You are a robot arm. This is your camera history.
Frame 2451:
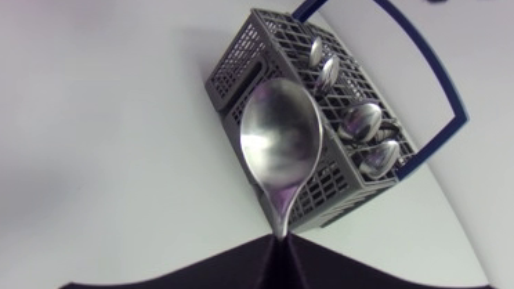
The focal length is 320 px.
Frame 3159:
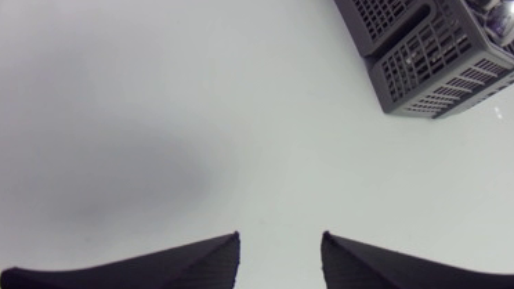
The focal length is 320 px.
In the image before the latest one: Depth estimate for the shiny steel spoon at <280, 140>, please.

Roughly 110mm.

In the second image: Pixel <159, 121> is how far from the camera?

Roughly 196mm.

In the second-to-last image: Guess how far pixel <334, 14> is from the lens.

Roughly 825mm.

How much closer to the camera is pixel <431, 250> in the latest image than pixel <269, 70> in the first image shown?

67mm.

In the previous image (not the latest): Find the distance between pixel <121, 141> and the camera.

Roughly 277mm.

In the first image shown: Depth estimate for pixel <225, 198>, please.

Roughly 307mm.

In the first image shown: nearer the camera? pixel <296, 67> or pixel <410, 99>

Pixel <296, 67>.

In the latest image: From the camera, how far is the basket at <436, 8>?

Roughly 194mm.

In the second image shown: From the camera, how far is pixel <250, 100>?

Roughly 224mm.

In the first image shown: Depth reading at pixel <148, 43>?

Roughly 374mm.

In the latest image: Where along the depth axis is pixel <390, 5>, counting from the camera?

Roughly 239mm.

